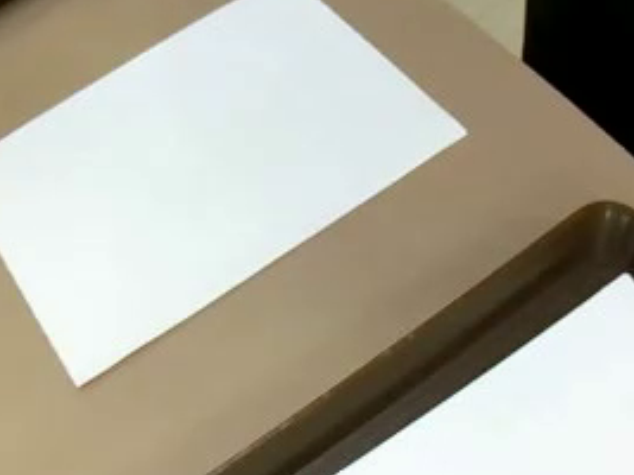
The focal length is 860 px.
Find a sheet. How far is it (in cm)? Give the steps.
Pixel: (146, 195)
Endpoints: (14, 279), (373, 51)
Apparent size = sqrt((373 - 14)^2 + (279 - 51)^2) = 425 px
True size ≈ 29.2 cm
Depth = focal length * true size / apparent size = 860 * 29.2 / 425 = 59.1 cm
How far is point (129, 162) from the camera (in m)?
0.57
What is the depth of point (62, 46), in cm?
64.0
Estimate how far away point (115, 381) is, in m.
0.50
